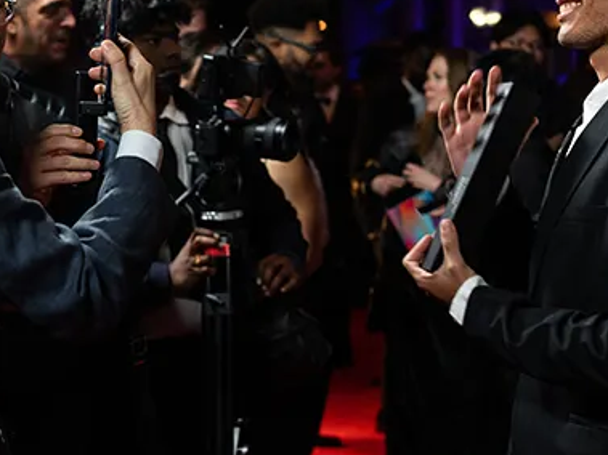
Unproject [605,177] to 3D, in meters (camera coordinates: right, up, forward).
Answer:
(0.54, 0.09, 2.52)

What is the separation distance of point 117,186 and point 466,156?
0.94m

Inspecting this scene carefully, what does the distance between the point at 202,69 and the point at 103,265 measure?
154 cm

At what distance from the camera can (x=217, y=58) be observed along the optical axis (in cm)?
356

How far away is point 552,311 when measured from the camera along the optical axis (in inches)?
98.9

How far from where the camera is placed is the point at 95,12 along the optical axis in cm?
366

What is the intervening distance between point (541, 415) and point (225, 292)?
1135mm

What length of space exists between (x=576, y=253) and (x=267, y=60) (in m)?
2.16

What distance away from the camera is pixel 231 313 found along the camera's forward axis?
11.5ft

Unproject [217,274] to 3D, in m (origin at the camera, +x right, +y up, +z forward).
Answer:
(-0.22, -0.12, 3.52)

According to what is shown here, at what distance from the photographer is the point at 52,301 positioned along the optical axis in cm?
205

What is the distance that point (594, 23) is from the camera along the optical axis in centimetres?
260

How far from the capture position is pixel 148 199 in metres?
2.22

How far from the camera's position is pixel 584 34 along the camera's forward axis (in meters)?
2.61

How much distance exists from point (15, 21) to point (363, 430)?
16.7 ft

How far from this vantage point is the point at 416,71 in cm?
847

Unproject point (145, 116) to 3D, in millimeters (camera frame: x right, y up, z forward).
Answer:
(-276, 193, 2365)

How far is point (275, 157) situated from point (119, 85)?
1245 millimetres
